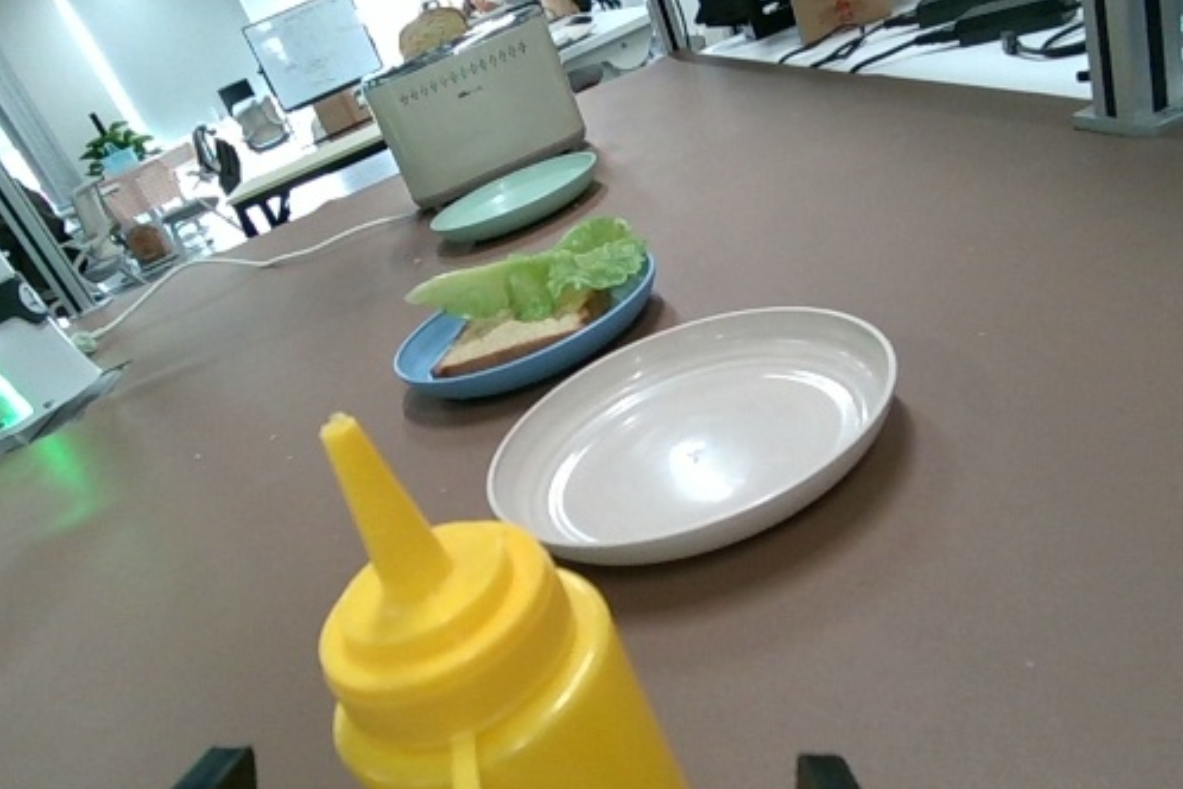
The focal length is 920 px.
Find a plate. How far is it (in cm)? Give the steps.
Pixel: (718, 424)
Opposite edges: (496, 513), (894, 363)
Apparent span = √((894 - 496)² + (513 - 363)²) = 425 px
Actual span ≈ 18.9 cm
Depth = focal length × actual span / apparent span = 920 × 18.9 / 425 = 40.9 cm
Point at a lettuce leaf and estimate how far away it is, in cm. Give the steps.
Pixel: (597, 255)
Opposite edges: (447, 313), (643, 240)
Apparent span = √((643 - 447)² + (313 - 240)²) = 209 px
Actual span ≈ 14.8 cm
Depth = focal length × actual span / apparent span = 920 × 14.8 / 209 = 65.1 cm
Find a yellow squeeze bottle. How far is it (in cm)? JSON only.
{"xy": [497, 726], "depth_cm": 12.7}
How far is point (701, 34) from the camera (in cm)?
164.7
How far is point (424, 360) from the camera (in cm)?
66.6
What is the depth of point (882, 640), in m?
0.302
